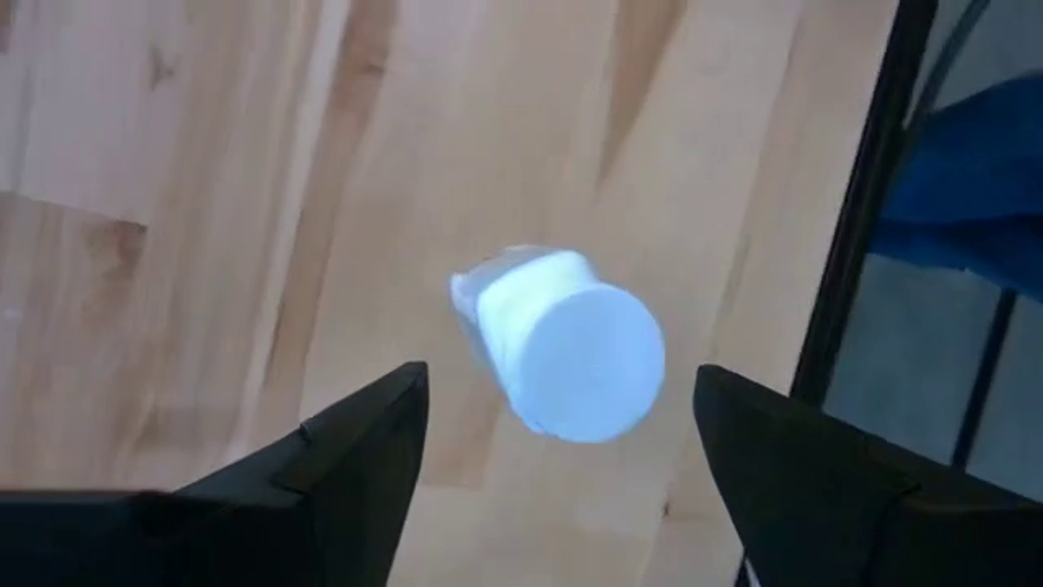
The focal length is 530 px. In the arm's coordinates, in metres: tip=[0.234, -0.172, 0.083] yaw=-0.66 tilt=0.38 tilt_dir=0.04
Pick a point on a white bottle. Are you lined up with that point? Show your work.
White bottle: pixel (563, 331)
Going straight down, the gripper lands at: (531, 360)
Gap right in the picture ≈ 0.009 m
Gap up in the picture ≈ 0.007 m
Picture right, in the arm's axes = (cos(yaw), sin(yaw)) = (cos(-0.66), sin(-0.66)) = (0.790, -0.613)
Picture up, in the arm's axes = (-sin(yaw), cos(yaw)) = (0.613, 0.790)
Move = gap right * picture right + gap up * picture up = 0.009 * (0.790, -0.613) + 0.007 * (0.613, 0.790) = (0.011, 0.000) m
Goal = tip + move = (0.234, -0.172) + (0.011, 0.000) = (0.245, -0.172) m
Length of the move = sqrt(0.011^2 + 0.000^2) = 0.011 m
Lined up (within 0.02 m)? 0.011 < 0.02, so yes
